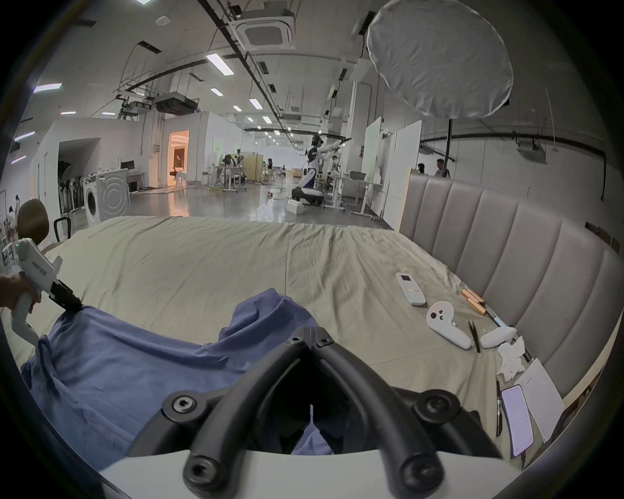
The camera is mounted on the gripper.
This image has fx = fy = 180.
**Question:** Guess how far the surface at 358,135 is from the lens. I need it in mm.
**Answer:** 4867 mm

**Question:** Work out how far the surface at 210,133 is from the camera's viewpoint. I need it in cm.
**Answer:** 521 cm

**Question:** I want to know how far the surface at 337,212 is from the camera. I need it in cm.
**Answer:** 360 cm

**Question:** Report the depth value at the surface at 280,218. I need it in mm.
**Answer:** 2792 mm

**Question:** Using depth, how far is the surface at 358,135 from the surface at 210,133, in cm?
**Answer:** 525 cm

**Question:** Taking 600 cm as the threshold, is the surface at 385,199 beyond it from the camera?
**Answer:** no

